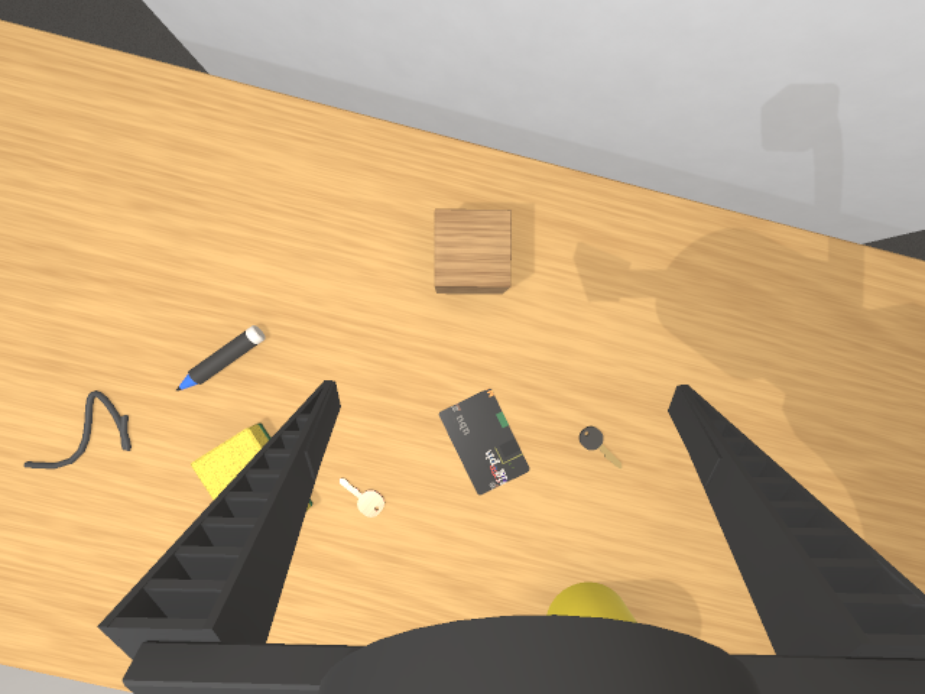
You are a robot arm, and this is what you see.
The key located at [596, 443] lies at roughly 16.1 in from the camera.
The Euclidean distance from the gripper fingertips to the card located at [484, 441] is 11.4 in.
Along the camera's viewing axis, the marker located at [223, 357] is 15.2 in out.
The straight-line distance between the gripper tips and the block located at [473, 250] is 9.3 in.
